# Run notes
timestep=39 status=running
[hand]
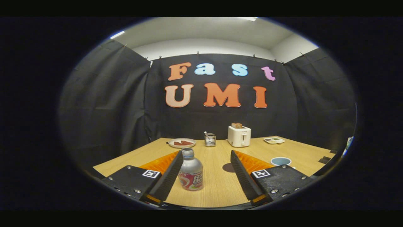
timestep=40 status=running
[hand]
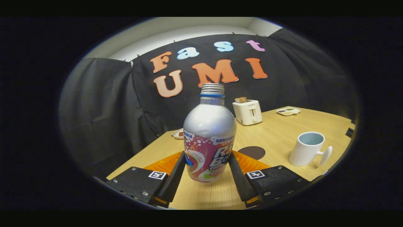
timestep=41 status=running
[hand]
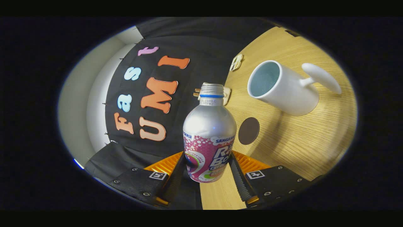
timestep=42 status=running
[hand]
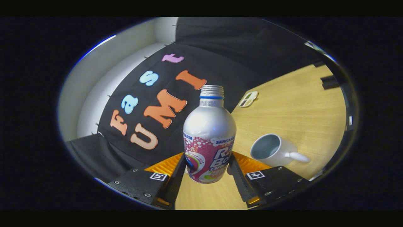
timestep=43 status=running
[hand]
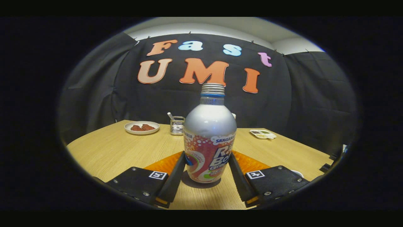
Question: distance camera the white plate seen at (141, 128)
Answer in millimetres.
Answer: Approximately 496 mm

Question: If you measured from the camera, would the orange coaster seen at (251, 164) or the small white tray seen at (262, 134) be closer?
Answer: The orange coaster

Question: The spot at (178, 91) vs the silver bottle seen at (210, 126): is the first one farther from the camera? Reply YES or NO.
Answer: YES

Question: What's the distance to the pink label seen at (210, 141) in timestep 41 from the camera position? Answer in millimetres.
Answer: Approximately 98 mm

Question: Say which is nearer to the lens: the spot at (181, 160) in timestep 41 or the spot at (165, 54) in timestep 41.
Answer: The spot at (181, 160) in timestep 41

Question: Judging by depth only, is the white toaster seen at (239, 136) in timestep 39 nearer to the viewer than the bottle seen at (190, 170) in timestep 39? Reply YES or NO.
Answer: NO

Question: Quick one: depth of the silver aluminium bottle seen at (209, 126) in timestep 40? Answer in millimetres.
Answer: Approximately 100 mm

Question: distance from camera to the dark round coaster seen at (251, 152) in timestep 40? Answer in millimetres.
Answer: Approximately 289 mm

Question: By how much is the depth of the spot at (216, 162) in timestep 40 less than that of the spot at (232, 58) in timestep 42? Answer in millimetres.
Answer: 725 mm

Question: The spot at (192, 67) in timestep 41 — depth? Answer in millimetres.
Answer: Approximately 764 mm

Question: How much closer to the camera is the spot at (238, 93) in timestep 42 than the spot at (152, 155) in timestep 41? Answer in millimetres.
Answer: 165 mm

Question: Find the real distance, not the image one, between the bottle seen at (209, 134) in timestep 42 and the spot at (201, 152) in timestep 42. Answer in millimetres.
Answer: Approximately 28 mm

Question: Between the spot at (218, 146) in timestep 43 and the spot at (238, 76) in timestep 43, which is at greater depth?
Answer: The spot at (238, 76) in timestep 43

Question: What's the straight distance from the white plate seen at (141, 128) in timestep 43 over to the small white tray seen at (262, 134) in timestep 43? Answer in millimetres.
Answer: Approximately 702 mm

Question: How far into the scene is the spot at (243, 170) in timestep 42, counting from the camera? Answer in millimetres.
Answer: Approximately 89 mm

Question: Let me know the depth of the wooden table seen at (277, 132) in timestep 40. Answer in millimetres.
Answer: Approximately 354 mm

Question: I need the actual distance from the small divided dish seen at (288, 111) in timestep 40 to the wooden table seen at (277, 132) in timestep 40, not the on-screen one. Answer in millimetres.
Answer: Approximately 301 mm

